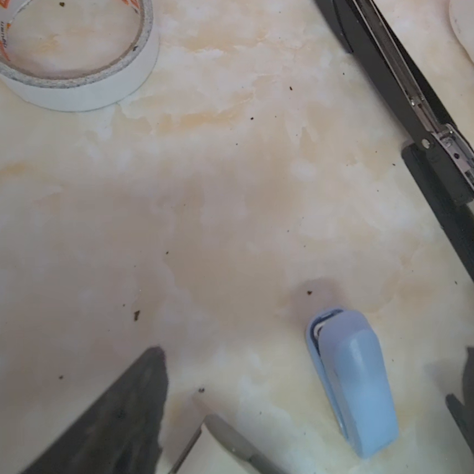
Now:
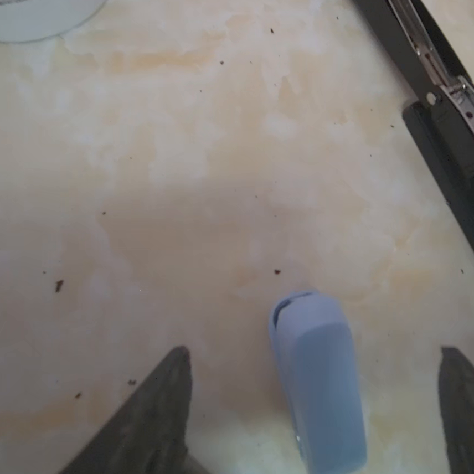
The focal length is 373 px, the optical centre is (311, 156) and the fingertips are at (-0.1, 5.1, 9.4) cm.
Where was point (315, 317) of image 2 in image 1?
[349, 328]
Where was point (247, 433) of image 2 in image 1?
[294, 425]
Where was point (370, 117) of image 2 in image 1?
[375, 158]
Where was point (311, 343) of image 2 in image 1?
[348, 349]
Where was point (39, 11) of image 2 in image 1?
[104, 87]
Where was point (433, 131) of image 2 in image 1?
[427, 169]
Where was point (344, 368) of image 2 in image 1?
[373, 367]
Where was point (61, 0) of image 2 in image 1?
[122, 77]
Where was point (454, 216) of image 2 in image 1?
[447, 238]
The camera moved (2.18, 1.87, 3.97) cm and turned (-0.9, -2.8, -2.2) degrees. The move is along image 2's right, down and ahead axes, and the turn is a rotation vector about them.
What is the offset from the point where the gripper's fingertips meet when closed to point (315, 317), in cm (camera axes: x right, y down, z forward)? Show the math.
Match in image 1: (349, 328)
Lens distortion: small
With the camera's turn undone = (349, 328) rotated by (0.9, 2.8, 2.2) degrees = (361, 324)
Shift in x = 361 - 315 = 46 px
Pixels from centre = 361 - 311 = 50 px
Depth = (focal length * move right - pixels from centre * move ahead) / shift = (373 * 2.18 - 50 * 3.97) / 46 = (813.14 - 198.5) / 46 = 614.64 / 46 = 13.4 cm
Right of the camera ≈ 0.1 cm
Down from the camera ≈ 5.4 cm
From the fingertips = (right, down, depth) - fingertips = (0.1, 5.4, 13.4) - (-0.1, 5.1, 9.4) = (0.2, 0.3, 4.0) cm
Between the fingers? no
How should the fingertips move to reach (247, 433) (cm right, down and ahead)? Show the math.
Match in image 1: (294, 425)
Lens distortion: small
With the camera's turn undone = (294, 425) rotated by (0.9, 2.8, 2.2) degrees = (302, 415)
Shift in x = 302 - 247 = 55 px
Pixels from centre = 302 - 311 = -9 px
Depth = (focal length * move right - pixels from centre * move ahead) / shift = (373 * 2.18 - (-9) * 3.97) / 55 = (813.14 - (-35.73)) / 55 = 848.87 / 55 = 15.4 cm
Right of the camera ≈ -2.6 cm
Down from the camera ≈ 10.7 cm
From the fingertips = (right, down, depth) - fingertips = (-2.6, 10.7, 15.4) - (-0.1, 5.1, 9.4) = (-2.5, 5.6, 6.0) cm
Between the fingers? no
